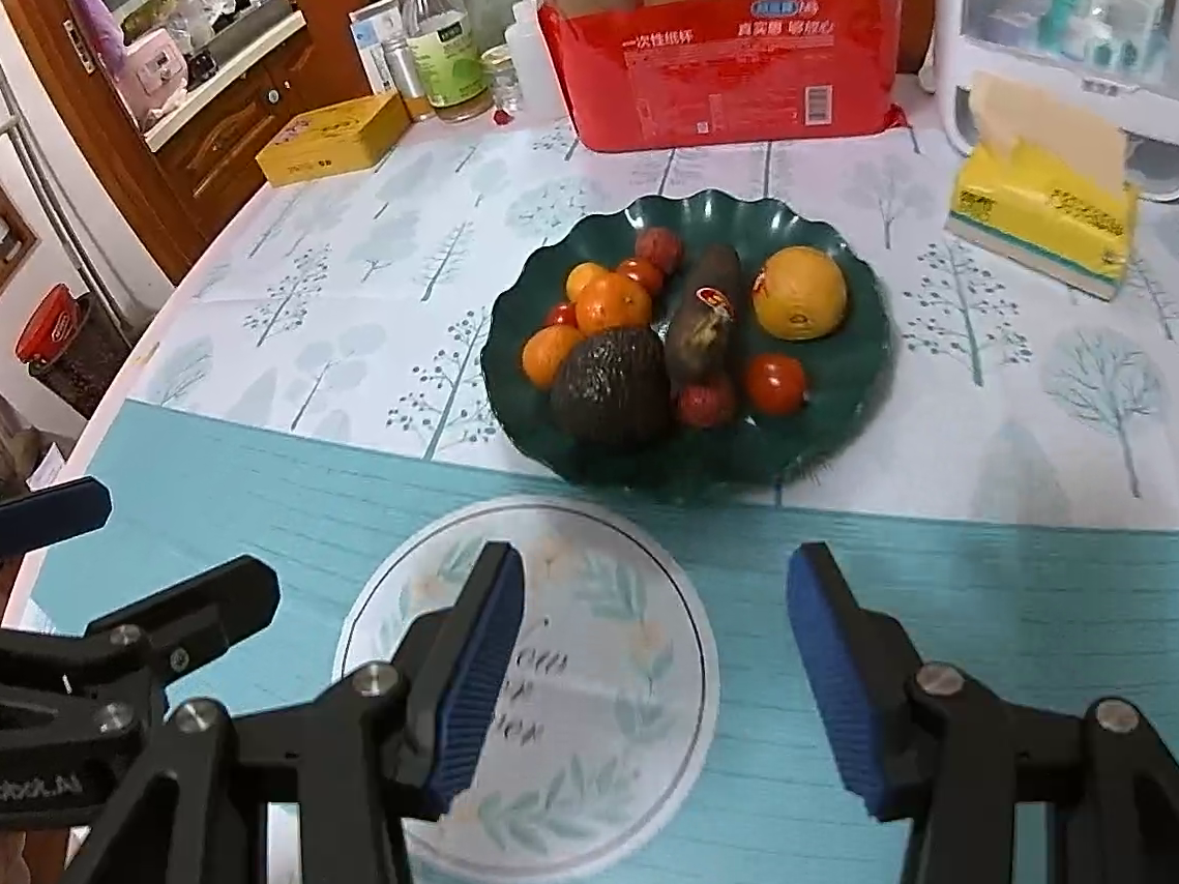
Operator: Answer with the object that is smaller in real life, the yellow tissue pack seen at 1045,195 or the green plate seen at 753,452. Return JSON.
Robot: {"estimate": "yellow tissue pack"}
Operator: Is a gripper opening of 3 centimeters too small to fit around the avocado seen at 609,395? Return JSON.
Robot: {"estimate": true}
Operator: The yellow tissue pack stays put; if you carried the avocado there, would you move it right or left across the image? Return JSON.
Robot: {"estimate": "right"}
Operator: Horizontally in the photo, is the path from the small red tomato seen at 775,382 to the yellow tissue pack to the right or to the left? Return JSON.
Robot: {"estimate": "right"}
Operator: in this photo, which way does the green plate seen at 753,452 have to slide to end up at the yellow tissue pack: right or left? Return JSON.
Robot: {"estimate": "right"}
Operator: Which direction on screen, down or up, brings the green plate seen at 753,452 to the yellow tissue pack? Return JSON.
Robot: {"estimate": "up"}
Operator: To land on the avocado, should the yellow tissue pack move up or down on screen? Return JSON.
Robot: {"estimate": "down"}
